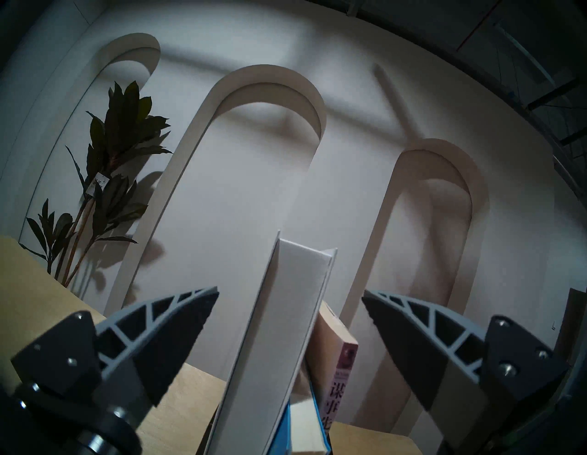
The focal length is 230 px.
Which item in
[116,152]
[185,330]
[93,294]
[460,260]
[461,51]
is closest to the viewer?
[185,330]

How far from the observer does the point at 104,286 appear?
119.0 cm

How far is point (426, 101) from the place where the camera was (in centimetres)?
145.5

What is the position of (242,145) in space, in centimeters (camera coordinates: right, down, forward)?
(-33.3, -56.7, 152.5)

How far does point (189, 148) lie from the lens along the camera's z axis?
144.1 cm

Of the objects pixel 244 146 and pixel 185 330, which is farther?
pixel 244 146

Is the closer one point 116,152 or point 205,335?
point 116,152

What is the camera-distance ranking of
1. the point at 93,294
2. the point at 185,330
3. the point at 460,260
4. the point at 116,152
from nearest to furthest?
the point at 185,330 → the point at 116,152 → the point at 93,294 → the point at 460,260

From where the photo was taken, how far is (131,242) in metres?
1.236

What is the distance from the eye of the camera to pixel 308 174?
1.337 m

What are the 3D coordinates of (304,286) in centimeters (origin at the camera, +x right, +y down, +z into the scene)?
(0.9, 3.8, 14.4)

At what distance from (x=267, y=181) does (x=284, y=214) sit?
0.842 ft

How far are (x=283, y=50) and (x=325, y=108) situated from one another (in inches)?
21.60

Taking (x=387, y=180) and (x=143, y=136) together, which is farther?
(x=387, y=180)

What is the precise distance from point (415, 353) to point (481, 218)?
1.905m

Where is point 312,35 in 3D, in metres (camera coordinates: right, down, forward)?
(0.163, -1.419, 1.466)

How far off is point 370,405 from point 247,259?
1.309m

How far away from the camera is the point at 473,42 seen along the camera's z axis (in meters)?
2.411

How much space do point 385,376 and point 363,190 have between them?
1257mm

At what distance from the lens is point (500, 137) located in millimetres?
1464

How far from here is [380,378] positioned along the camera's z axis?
1383mm

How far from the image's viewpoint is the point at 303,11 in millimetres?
1495

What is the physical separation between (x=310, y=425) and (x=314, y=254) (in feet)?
0.340
